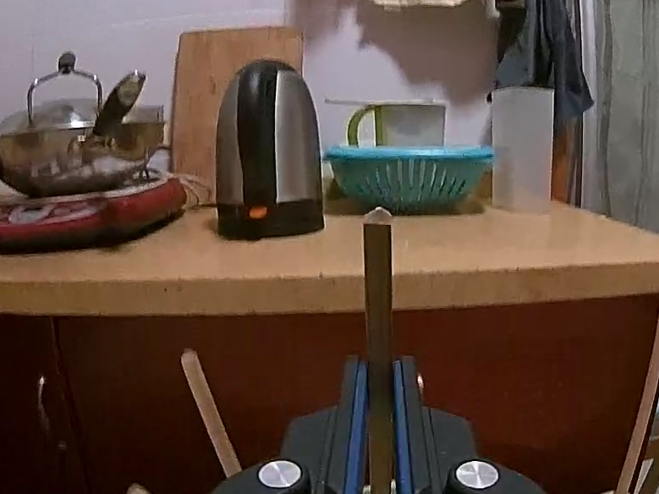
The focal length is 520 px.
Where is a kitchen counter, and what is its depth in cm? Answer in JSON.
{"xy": [297, 266], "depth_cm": 52.0}
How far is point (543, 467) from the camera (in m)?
0.594
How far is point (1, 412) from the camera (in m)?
0.495
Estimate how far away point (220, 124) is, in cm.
63.7
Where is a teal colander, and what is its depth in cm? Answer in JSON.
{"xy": [411, 178], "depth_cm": 78.4}
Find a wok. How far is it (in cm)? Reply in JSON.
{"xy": [68, 152], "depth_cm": 61.6}
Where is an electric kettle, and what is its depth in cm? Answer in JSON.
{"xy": [270, 152], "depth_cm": 62.4}
